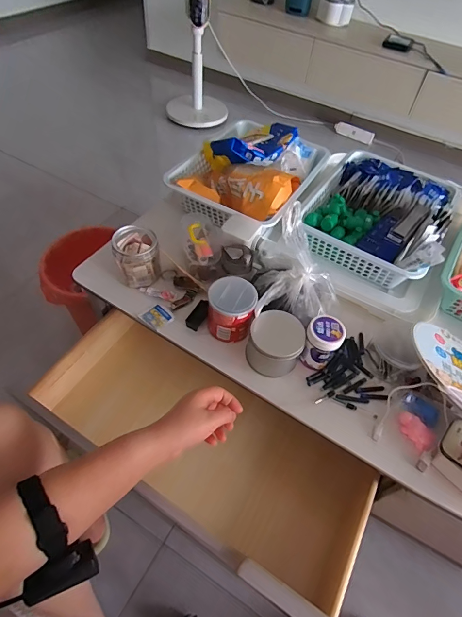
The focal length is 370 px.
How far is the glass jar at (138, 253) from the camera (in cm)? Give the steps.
Endpoints: (134, 225), (134, 288)
Physical span ~ 11.1 cm
Span in the image = 288 - 225 = 63 px
Distance = focal length * physical span / span in the image = 370 * 11.1 / 63 = 65.2 cm
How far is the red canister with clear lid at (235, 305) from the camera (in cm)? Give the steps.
Endpoints: (232, 276), (232, 342)
Physical span ~ 10.6 cm
Span in the image = 342 - 276 = 66 px
Distance = focal length * physical span / span in the image = 370 * 10.6 / 66 = 59.4 cm
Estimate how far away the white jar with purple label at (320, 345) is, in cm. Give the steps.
Endpoints: (333, 317), (308, 368)
Physical span ~ 8.7 cm
Span in the image = sqrt((333 - 308)**2 + (368 - 317)**2) = 57 px
Distance = focal length * physical span / span in the image = 370 * 8.7 / 57 = 56.5 cm
